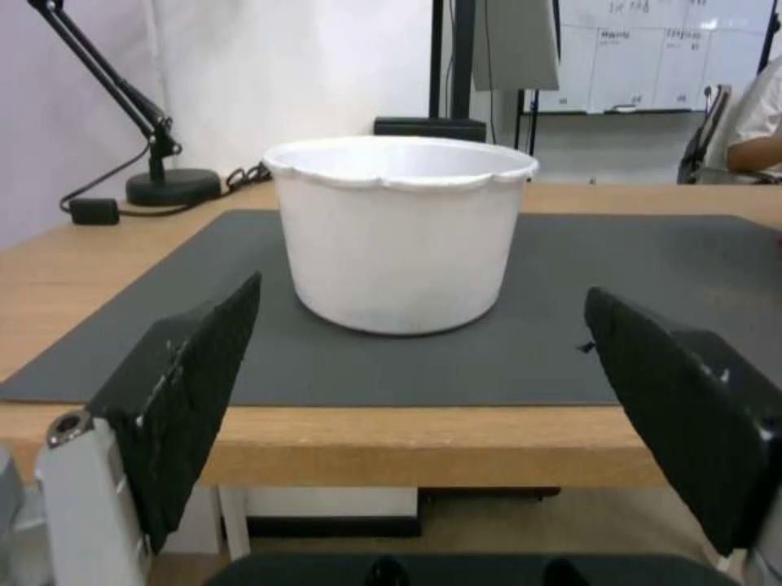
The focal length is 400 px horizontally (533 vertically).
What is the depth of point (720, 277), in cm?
39.2
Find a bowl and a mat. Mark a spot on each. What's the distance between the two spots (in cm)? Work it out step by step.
Bowl: pixel (400, 233), depth ≈ 27.6 cm
Mat: pixel (570, 325), depth ≈ 31.7 cm
Gap across the image ≈ 14.7 cm
Depth gap = 31.7 - 27.6 = 4.1 cm
Straight-line distance = √(gap across the image² + depth gap²) = √(14.7² + 4.1²) = 15.3 cm
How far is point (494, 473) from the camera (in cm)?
22.8
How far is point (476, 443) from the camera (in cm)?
22.5
